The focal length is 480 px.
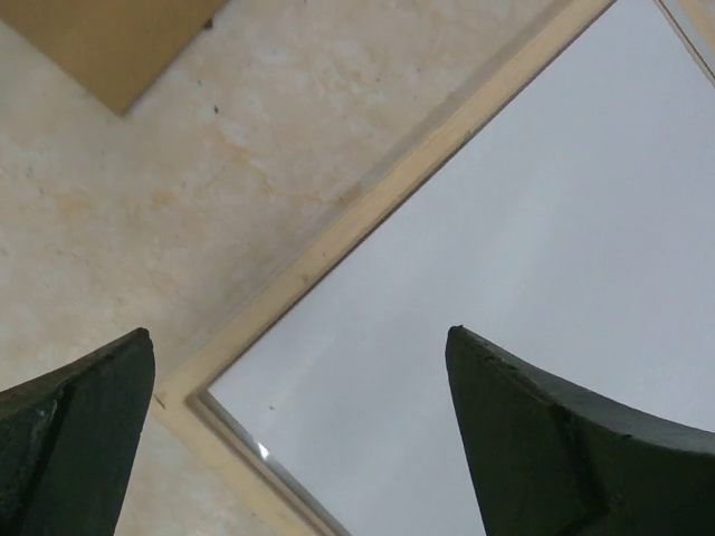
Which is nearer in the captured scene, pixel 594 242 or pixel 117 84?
pixel 117 84

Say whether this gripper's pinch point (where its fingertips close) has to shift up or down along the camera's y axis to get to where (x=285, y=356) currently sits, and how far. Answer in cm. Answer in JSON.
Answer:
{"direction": "down", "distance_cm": 3.2}

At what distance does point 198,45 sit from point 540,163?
23.2 cm

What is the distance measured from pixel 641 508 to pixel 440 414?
0.849ft

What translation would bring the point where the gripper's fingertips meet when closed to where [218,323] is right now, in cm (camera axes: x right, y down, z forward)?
(-6.4, 1.1, 13.0)

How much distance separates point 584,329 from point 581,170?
110 mm

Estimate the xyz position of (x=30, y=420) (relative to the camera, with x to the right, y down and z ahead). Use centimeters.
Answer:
(-5.5, 2.6, 7.6)

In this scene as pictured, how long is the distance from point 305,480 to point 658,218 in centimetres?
30.5

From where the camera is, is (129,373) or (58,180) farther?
(58,180)

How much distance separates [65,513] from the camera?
87mm

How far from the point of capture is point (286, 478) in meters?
0.29

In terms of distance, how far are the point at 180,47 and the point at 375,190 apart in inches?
5.48

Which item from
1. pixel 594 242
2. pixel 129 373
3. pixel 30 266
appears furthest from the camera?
pixel 594 242

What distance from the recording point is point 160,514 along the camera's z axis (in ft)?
0.88

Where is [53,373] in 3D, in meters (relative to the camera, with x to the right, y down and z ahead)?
(-0.066, 0.023, 0.099)

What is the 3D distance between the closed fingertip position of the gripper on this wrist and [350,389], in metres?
0.16

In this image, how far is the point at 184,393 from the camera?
0.832ft

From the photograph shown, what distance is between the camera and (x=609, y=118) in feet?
1.16

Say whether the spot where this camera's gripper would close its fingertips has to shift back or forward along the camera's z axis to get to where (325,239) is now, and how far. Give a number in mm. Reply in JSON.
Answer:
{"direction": "forward", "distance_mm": 129}

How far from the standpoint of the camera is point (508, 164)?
12.99 inches

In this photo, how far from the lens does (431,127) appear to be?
31.5cm

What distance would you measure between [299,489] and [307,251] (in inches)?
5.72

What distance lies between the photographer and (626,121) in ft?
1.17

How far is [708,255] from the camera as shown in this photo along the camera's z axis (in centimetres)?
37.5

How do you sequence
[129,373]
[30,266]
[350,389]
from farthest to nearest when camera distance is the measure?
1. [350,389]
2. [30,266]
3. [129,373]

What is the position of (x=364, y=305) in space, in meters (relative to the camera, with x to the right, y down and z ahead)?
(0.004, 0.023, 0.302)

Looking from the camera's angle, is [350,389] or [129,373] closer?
[129,373]
